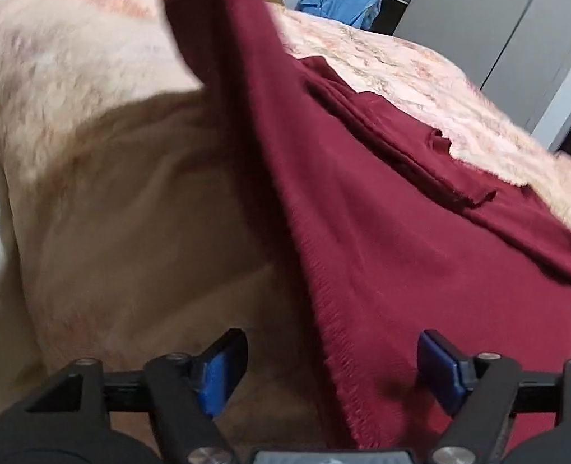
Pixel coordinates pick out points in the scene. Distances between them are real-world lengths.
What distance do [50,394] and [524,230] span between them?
38.5cm

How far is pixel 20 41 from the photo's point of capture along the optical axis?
34.7 cm

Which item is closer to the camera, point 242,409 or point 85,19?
point 242,409

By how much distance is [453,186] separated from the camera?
1.167ft

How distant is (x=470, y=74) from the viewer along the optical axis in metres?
2.633

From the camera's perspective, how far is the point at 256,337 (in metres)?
0.170

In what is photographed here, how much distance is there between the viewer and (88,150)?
23.9cm

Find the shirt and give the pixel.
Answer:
[412,213]

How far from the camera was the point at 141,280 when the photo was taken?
19.0 cm

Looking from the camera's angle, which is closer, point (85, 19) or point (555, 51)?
point (85, 19)

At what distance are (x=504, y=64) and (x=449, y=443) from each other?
10.167 feet

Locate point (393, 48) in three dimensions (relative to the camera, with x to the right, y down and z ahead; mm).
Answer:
(427, -755, 1542)

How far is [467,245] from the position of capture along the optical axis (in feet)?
0.924

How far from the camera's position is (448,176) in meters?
0.375

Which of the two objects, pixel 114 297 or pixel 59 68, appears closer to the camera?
pixel 114 297

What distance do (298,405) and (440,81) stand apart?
1623mm

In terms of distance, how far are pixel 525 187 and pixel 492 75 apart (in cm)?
258.0

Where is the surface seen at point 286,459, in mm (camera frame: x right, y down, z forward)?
(-1, 35, 57)
